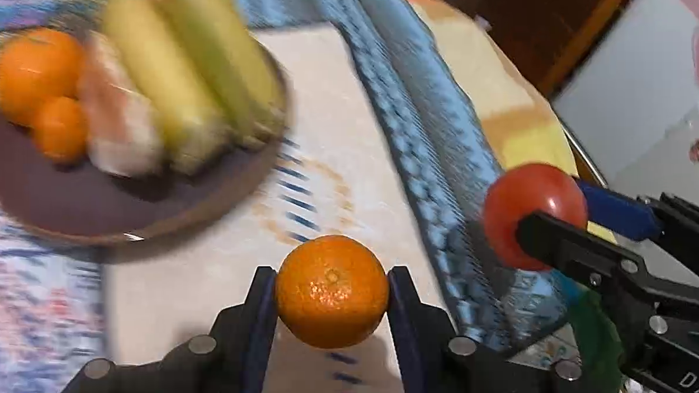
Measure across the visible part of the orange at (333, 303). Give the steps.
True size ≈ 3.6 cm
Endpoints: (321, 236), (342, 347)
Apparent size = √((342 − 321)² + (347 − 236)²) = 113 px
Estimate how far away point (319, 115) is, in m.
0.223
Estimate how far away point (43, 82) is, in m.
0.142
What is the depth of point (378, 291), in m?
0.107
